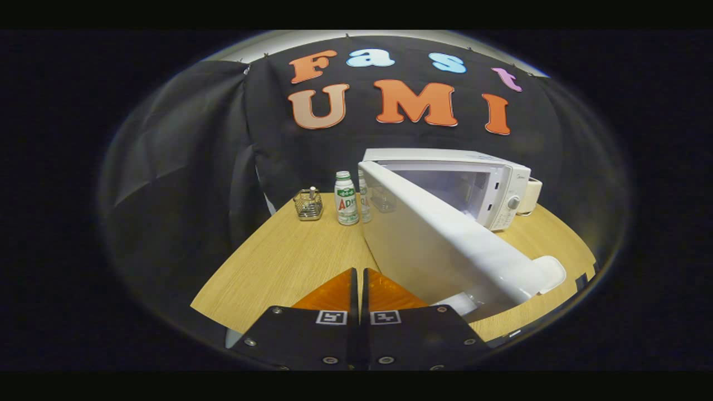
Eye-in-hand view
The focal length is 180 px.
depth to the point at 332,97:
28.0 inches
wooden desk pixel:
289,262
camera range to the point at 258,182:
36.2 inches
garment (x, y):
not visible
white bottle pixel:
346,199
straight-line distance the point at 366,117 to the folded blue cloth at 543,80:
can't see any folded blue cloth
